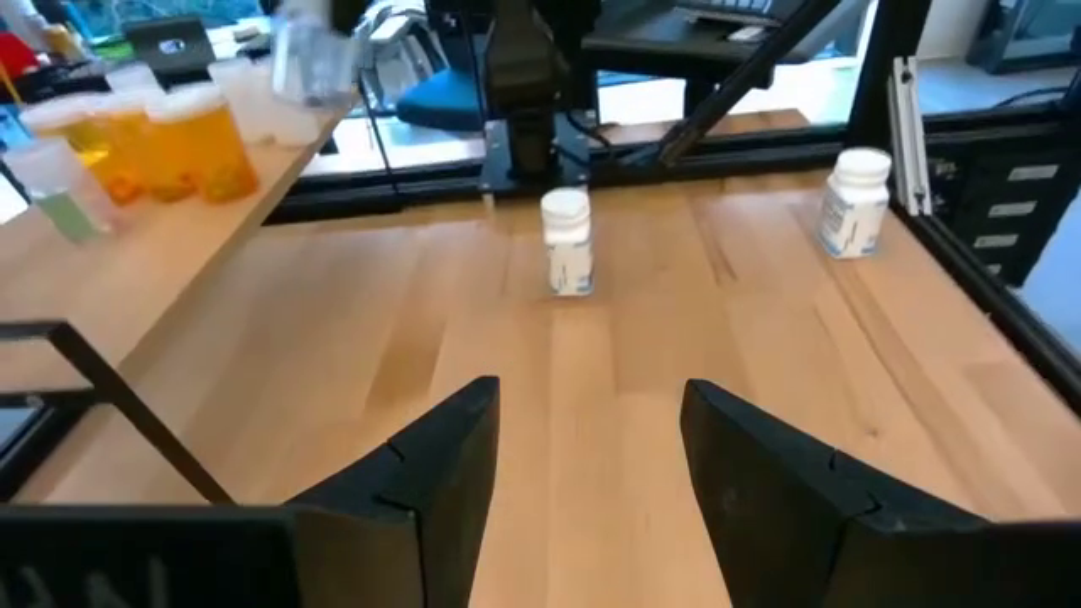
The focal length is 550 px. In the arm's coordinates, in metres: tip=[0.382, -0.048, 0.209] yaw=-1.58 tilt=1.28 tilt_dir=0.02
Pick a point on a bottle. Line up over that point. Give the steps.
Bottle: pixel (857, 193)
Going straight down, the gripper lands: below the picture
Error right in the picture ~ 0.231 m
Error up in the picture ~ 0.337 m
Picture right, in the arm's axes = (cos(yaw), sin(yaw)) = (cos(-1.58), sin(-1.58)) = (-0.009, -1.000)
Picture up, in the arm's axes = (-sin(yaw), cos(yaw)) = (1.000, -0.009)
Move = error right * picture right + error up * picture up = 0.231 * (-0.009, -1.000) + 0.337 * (1.000, -0.009) = (0.335, -0.234) m
Target = tip + move = (0.382, -0.048) + (0.335, -0.234) = (0.717, -0.282) m
Length of the move = sqrt(0.335**2 + (-0.234)**2) = 0.409 m
Lined up before the move (within 0.02 m)? 0.409 >= 0.02, so no
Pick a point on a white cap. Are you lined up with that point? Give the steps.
White cap: pixel (193, 100)
Going straight down, the gripper lands: below the picture
Error right in the picture ~ -0.234 m
Error up in the picture ~ 0.272 m
Picture right, in the arm's axes = (cos(yaw), sin(yaw)) = (cos(-1.58), sin(-1.58)) = (-0.009, -1.000)
Picture up, in the arm's axes = (-sin(yaw), cos(yaw)) = (1.000, -0.009)
Move = error right * picture right + error up * picture up = -0.234 * (-0.009, -1.000) + 0.272 * (1.000, -0.009) = (0.274, 0.232) m
Target = tip + move = (0.382, -0.048) + (0.274, 0.232) = (0.656, 0.184) m
Length of the move = sqrt(0.274**2 + 0.232**2) = 0.359 m
Lined up (within 0.02 m)? 0.359 >= 0.02, so no
